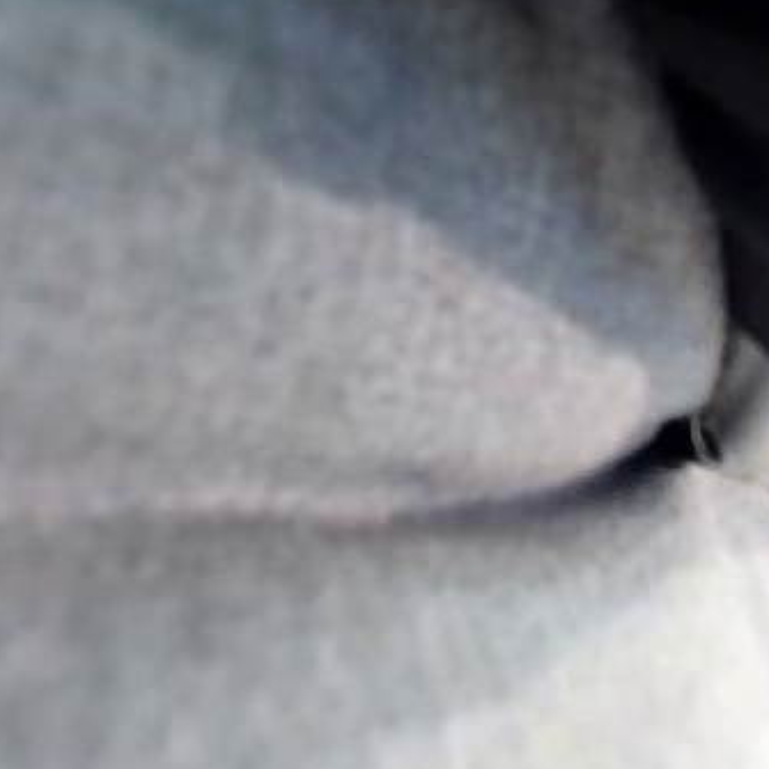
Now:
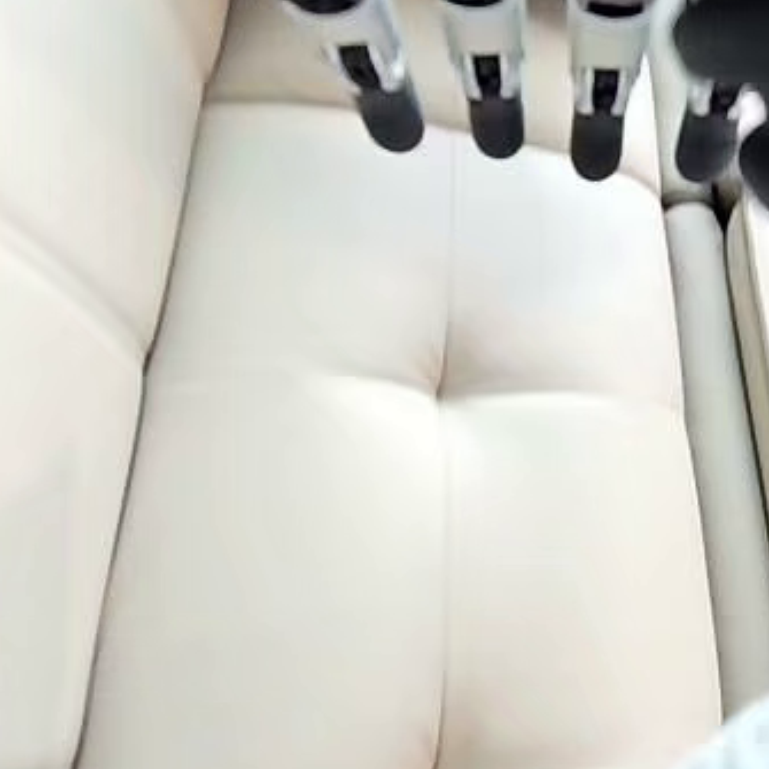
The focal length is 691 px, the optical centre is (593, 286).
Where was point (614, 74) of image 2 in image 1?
moved
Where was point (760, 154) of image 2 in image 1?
on the gripper
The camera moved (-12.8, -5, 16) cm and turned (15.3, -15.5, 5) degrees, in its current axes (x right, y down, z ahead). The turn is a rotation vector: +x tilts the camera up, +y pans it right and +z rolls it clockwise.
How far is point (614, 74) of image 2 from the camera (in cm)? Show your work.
Same point in image 1: it moved, so can't triangulate
Depth by eye ≈ 18.6 cm
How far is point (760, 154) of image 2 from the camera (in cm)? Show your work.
Same point in image 1: it moves with the camera, so can't triangulate
Depth by eye ≈ 6.7 cm
